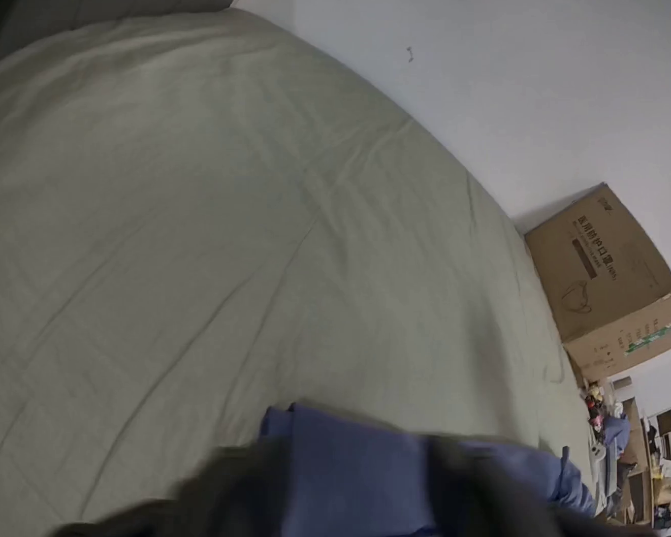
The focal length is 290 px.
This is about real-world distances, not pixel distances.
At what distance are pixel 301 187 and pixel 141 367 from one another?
233mm

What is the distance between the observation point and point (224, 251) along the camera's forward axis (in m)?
0.207

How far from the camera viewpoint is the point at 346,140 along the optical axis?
1.453 ft

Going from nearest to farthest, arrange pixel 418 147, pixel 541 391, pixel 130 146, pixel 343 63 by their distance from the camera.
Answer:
pixel 130 146 < pixel 541 391 < pixel 418 147 < pixel 343 63

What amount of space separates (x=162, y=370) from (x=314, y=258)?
6.19 inches

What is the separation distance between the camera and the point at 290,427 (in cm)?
15.4

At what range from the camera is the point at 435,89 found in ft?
2.770

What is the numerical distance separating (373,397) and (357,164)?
33.0 cm

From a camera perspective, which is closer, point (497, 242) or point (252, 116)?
point (252, 116)

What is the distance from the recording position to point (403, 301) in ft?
0.997

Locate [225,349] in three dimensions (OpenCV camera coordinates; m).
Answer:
(-0.070, 0.049, 0.168)

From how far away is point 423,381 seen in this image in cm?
25.5

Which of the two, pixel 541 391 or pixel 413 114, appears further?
pixel 413 114

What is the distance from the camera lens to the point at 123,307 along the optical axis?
5.64 inches

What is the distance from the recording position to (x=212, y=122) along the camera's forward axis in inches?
11.05

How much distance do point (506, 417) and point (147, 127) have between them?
55.2cm

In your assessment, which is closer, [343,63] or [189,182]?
[189,182]

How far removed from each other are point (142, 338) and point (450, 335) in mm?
316

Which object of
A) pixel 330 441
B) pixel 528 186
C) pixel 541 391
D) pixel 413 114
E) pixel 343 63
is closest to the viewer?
pixel 330 441

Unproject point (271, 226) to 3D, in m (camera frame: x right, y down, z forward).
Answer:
(-0.056, -0.037, 0.249)

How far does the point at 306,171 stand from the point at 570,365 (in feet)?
3.357

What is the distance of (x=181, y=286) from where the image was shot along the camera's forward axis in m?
0.173

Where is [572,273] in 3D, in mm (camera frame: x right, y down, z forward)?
(906, -17, 862)
